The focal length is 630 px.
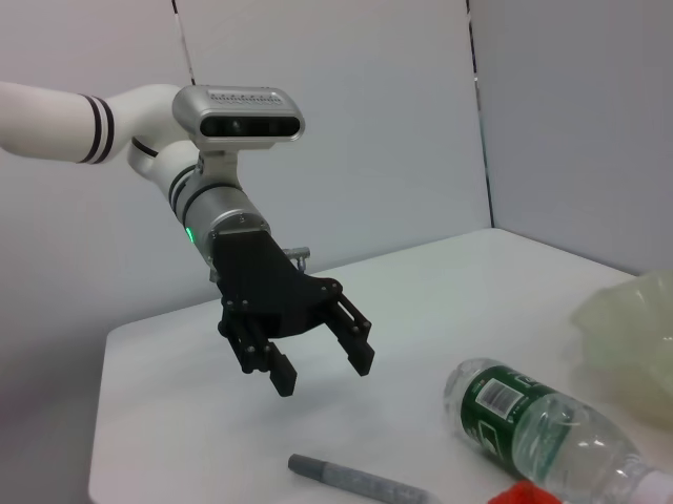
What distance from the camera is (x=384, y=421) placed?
21.12 inches

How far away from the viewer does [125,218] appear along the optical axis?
0.872 m

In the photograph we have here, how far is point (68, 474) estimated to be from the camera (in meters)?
0.942

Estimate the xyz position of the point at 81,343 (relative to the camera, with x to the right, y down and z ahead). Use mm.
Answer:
(-366, 127, 897)

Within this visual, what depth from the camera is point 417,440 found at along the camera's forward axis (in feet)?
1.650

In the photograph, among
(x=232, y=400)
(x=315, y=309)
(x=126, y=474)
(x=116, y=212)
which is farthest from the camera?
(x=116, y=212)

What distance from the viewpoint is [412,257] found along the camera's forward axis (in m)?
0.942

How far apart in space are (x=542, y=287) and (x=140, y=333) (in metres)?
0.511

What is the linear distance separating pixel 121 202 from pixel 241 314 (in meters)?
0.500

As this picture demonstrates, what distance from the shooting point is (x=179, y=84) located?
0.850 m

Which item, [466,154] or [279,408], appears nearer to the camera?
[279,408]

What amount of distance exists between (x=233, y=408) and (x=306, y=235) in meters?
0.394

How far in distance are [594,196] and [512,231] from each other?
0.212 meters

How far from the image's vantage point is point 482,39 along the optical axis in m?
0.914

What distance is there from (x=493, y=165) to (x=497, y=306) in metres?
0.323

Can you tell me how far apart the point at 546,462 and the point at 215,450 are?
0.277 meters

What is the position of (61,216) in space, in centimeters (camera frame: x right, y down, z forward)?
(-37.3, -4.9, 85.0)

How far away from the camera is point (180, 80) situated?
0.848 meters

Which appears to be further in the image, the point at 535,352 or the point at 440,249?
the point at 440,249

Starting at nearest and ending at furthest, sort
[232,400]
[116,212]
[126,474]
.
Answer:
[126,474], [232,400], [116,212]

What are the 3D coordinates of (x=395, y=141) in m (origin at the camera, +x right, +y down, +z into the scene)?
(0.078, -0.167, 0.947)

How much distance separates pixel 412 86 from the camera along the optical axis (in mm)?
931

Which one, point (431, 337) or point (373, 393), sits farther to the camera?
point (431, 337)
